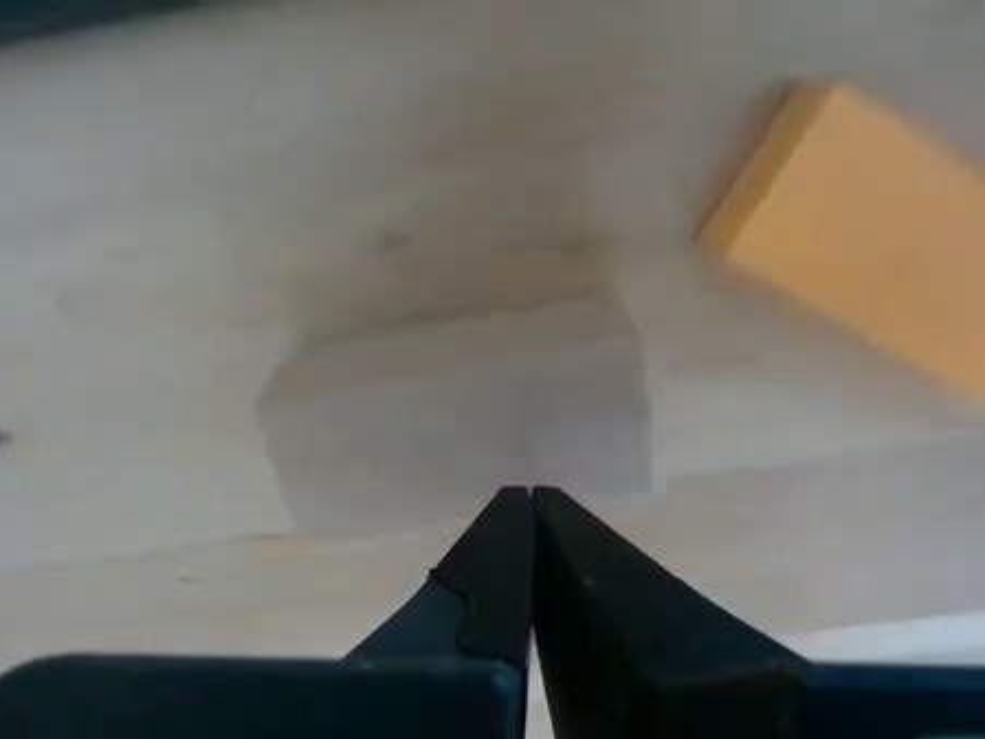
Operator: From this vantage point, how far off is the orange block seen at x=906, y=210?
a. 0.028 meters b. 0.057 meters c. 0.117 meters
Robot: c. 0.117 meters
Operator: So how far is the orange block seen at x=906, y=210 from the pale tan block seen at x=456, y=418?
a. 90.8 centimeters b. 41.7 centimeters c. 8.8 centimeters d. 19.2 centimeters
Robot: c. 8.8 centimeters
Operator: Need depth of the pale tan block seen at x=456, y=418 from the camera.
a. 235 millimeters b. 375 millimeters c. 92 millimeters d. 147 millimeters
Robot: d. 147 millimeters
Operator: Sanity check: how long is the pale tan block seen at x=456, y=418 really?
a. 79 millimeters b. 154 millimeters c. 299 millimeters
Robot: a. 79 millimeters
